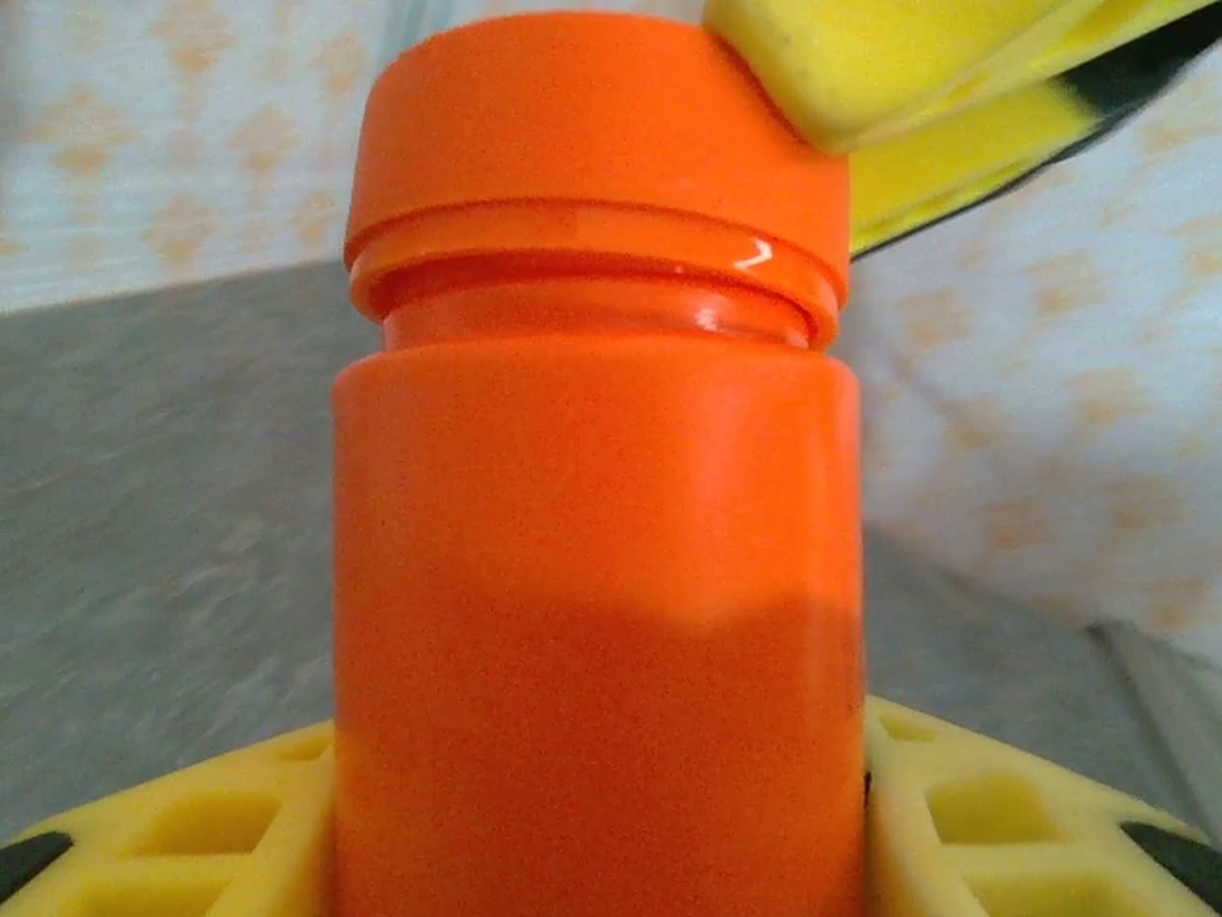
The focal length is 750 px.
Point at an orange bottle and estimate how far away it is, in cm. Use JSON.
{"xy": [600, 539], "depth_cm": 5.2}
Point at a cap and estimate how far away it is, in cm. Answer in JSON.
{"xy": [631, 119], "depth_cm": 5.3}
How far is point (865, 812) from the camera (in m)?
0.066
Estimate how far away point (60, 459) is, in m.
0.338
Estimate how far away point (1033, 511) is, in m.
0.615
